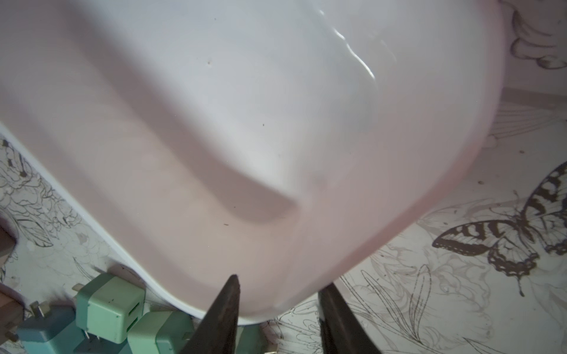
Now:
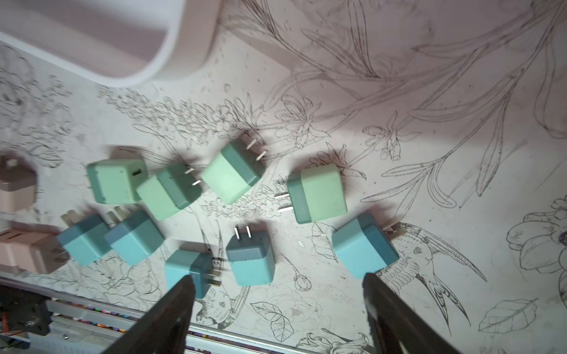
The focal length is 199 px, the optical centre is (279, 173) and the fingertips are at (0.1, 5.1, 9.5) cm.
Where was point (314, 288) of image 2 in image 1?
out of view
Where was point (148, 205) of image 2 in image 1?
[133, 352]
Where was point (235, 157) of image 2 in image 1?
out of view
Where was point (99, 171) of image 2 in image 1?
[92, 304]
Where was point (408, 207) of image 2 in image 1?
out of view
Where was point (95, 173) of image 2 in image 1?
[86, 305]
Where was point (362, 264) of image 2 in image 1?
out of view
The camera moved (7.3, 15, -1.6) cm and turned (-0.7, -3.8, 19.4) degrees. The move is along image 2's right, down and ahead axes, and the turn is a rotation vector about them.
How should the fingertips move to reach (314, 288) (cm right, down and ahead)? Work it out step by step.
Match in image 1: out of view, so can't triangulate
Estimated depth ≈ 22.9 cm
Right of the camera ≈ 4.0 cm
Down from the camera ≈ 12.3 cm
From the fingertips = (right, down, depth) − fingertips = (4.0, 12.3, 22.9) − (0.1, 5.1, 9.5) = (3.9, 7.2, 13.4) cm
Between the fingers? no
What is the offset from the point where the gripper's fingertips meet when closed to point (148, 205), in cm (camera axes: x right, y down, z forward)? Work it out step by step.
Match in image 1: (133, 352)
Lens distortion: small
With the camera's turn undone = (133, 352) rotated by (0.7, 3.8, -19.4) degrees = (217, 376)
Disparity in y = 376 − 205 = 171 px
Pixels from centre = 376 − 173 = 203 px
Depth = (focal length × move down − pixels from centre × move ahead) ÷ disparity = (199 × 15 − 203 × (-1.6)) ÷ 171 = (2985 − (-324.8)) ÷ 171 = 3309.8 ÷ 171 = 19.4 cm
Right of the camera ≈ -12.8 cm
Down from the camera ≈ 2.9 cm
From the fingertips = (right, down, depth) − fingertips = (-12.8, 2.9, 19.4) − (0.1, 5.1, 9.5) = (-12.9, -2.2, 9.9) cm
Between the fingers? no
